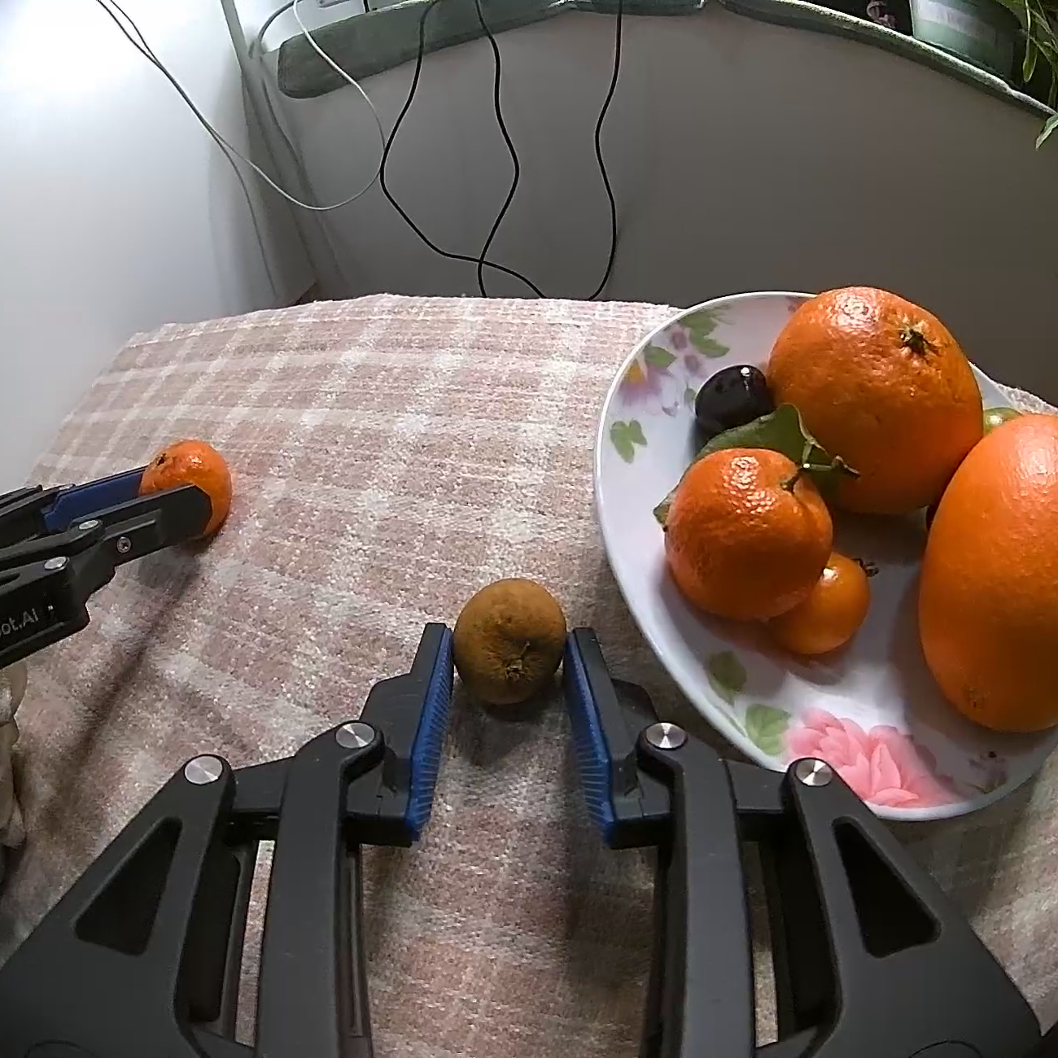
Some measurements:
> After the little brown fruit near (508, 656) and the dark plum trade places, the dark plum ends up on which side of where it started in the image, right or left?
Left.
> A hand sweeping in sideways from the right side of the frame would come level with which one first, the little brown fruit near (508, 656) or the dark plum?
The dark plum.
> In a camera frame with z pointing forward, is the z-offset from the leafy mandarin near (747, 547) to the dark plum negative or positive?
Positive.
